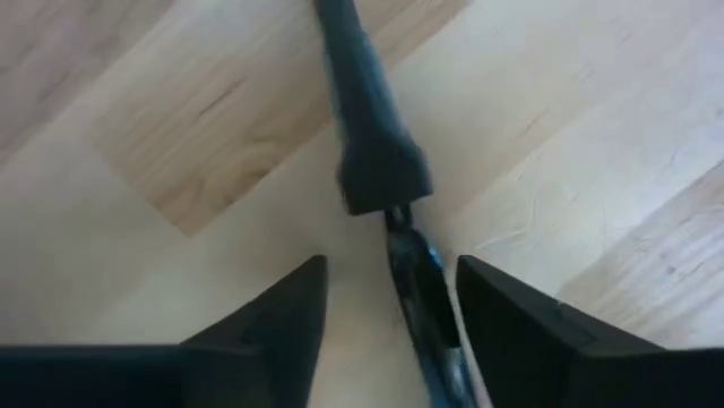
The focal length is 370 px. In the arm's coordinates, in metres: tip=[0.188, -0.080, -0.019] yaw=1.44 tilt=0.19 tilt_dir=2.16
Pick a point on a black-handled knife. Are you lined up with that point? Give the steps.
Black-handled knife: at (379, 147)
Where the gripper would land: (398, 272)
Gap right in the image ≈ -0.009 m
Gap up in the image ≈ 0.037 m
Image right, in the arm's axes = (cos(yaw), sin(yaw)) = (cos(1.44), sin(1.44)) = (0.130, 0.991)
Image up, in the arm's axes = (-sin(yaw), cos(yaw)) = (-0.991, 0.130)
Move = gap right · image right + gap up · image up = -0.009 · (0.130, 0.991) + 0.037 · (-0.991, 0.130) = (-0.038, -0.004) m
New position = tip + move = (0.188, -0.080) + (-0.038, -0.004) = (0.150, -0.084) m
Distance to move = √((-0.038)² + (-0.004)²) = 0.038 m
Lined up (within 0.02 m)? 0.038 ≥ 0.02, so no
